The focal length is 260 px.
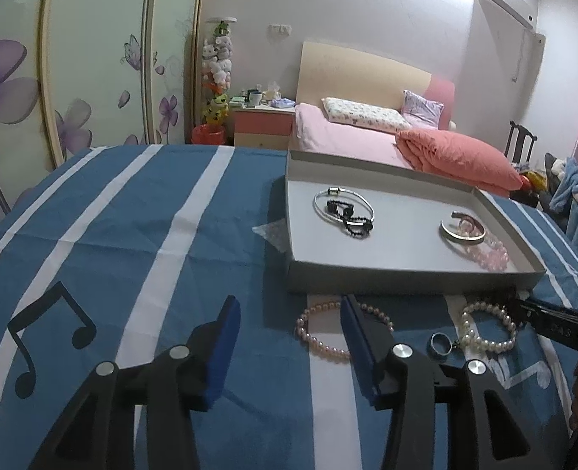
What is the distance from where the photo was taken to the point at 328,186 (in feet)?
1.077

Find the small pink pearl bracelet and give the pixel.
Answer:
(326, 344)

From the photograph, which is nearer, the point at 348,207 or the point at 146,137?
the point at 348,207

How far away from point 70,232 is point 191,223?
5.61 inches

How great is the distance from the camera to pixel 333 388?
13.8 centimetres

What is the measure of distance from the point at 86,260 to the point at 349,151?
50.95 inches

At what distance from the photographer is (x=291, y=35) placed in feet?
5.373

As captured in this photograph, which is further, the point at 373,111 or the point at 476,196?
the point at 373,111

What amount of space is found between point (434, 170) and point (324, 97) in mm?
1201

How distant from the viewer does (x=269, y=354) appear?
15.3 cm

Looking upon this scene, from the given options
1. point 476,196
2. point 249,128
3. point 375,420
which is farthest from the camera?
point 249,128

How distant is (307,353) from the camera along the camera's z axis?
15.7 centimetres

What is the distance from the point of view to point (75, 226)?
0.704 feet

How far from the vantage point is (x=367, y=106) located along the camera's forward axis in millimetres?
1829

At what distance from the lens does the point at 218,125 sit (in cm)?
187.1

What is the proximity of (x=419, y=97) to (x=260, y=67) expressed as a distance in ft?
4.441

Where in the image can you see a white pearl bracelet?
(487, 326)

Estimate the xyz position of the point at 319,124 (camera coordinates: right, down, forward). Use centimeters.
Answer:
(19.7, -71.2, 157.2)

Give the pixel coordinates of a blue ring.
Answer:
(440, 344)

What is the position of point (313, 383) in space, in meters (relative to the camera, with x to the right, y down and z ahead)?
(0.015, 0.090, 0.140)
